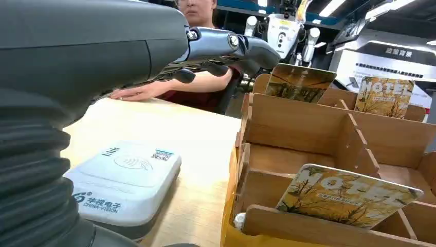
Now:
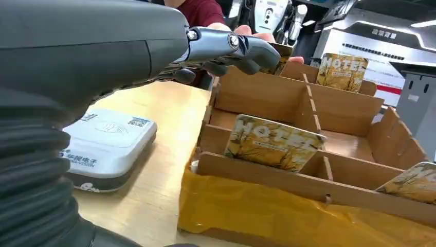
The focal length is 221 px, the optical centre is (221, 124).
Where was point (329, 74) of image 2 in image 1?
[370, 99]
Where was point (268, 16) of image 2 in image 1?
[281, 40]
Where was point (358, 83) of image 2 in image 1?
[403, 108]
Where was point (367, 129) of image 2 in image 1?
[419, 160]
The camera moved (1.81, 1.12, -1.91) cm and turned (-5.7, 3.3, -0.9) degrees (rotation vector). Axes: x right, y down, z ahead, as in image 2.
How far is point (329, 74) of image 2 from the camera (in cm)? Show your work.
In image 1: (370, 99)
Lens distortion: small
With the camera's turn undone = (370, 99) rotated by (5.7, -3.3, 0.9) degrees = (355, 80)
Disparity in x = 355 - 329 = 26 px
Pixels from centre = 355 - 221 = 134 px
Depth = (focal length · move right - pixels from centre · move ahead) / disparity = (221 · 1.81 - 134 · (-1.91)) / 26 = (400.01 - (-255.94)) / 26 = 655.95 / 26 = 25.2 cm
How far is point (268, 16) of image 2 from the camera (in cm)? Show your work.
In image 1: (281, 40)
Lens distortion: small
With the camera's turn undone = (281, 40) rotated by (5.7, -3.3, 0.9) degrees = (271, 16)
Disparity in x = 271 - 268 = 3 px, too small to triangulate
Depth by eye ≈ 169.5 cm
